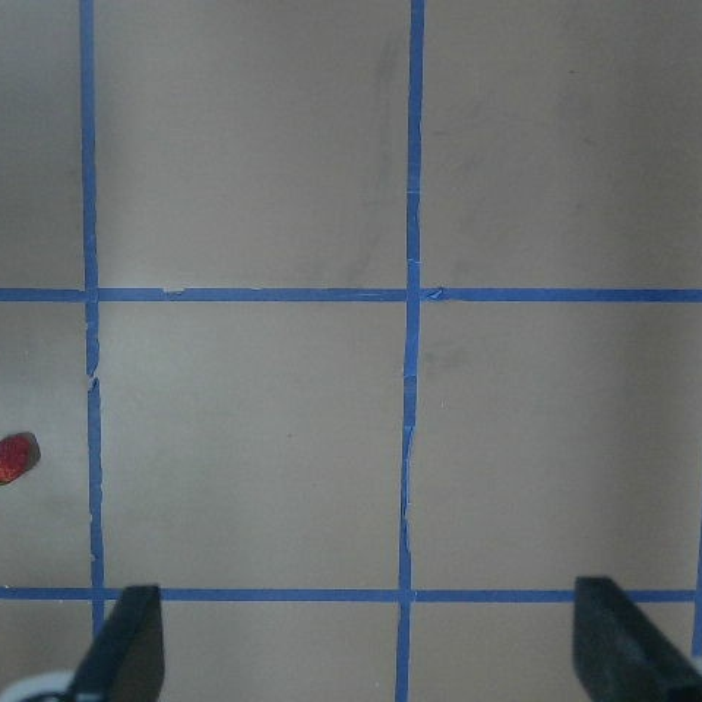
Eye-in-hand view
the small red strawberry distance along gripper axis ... 33.9 cm.
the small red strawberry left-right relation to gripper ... Left.
